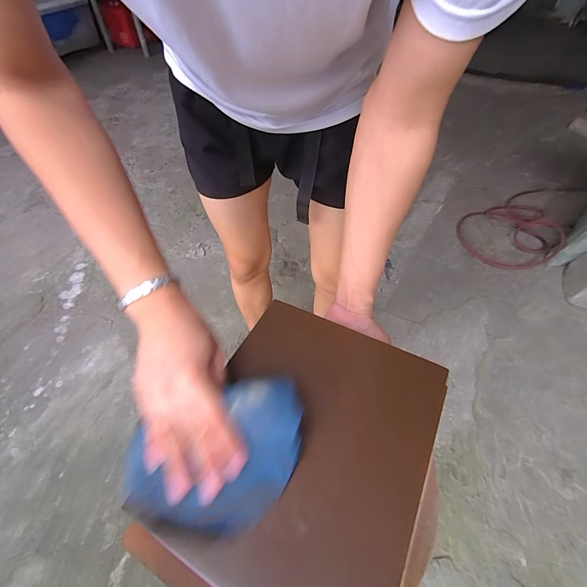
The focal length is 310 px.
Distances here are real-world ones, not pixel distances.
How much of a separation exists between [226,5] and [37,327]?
1.32m

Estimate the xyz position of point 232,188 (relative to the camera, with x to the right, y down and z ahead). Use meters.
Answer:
(-0.105, -0.182, 0.534)

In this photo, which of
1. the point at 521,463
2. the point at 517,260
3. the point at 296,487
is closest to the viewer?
the point at 296,487

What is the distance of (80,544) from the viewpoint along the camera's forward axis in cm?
75.7

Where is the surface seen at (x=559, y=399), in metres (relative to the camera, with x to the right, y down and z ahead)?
(0.824, 0.330, 0.960)

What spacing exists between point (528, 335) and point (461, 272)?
0.33m

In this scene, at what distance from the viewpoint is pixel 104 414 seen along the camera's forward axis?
94.2 centimetres

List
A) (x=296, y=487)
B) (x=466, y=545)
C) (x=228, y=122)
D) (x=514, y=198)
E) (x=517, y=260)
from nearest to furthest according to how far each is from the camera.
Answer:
(x=296, y=487) < (x=228, y=122) < (x=466, y=545) < (x=517, y=260) < (x=514, y=198)

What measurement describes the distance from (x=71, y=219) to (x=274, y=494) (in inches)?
12.17

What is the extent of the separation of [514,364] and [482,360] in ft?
0.36

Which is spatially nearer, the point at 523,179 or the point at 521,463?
the point at 521,463

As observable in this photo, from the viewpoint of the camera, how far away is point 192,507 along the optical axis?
24.9 centimetres

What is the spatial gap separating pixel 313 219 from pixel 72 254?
4.225 feet

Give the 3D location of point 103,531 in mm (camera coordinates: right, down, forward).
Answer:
(-475, 598, 776)

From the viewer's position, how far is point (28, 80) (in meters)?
0.26

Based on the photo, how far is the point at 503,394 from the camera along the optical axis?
977 millimetres

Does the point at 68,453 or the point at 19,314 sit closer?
the point at 68,453

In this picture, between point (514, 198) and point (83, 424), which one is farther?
point (514, 198)

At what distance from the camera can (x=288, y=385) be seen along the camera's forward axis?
279mm

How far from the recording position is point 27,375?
1.02 metres

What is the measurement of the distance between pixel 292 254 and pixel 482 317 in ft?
2.56

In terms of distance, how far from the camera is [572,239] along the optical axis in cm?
119.6

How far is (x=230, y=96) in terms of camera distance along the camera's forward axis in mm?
316
